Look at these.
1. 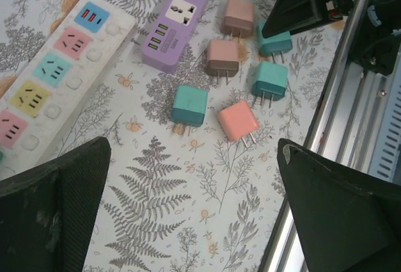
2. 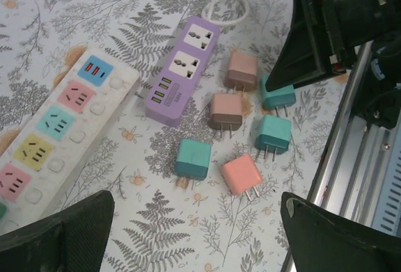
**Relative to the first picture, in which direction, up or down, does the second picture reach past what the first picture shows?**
up

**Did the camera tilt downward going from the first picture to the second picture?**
no

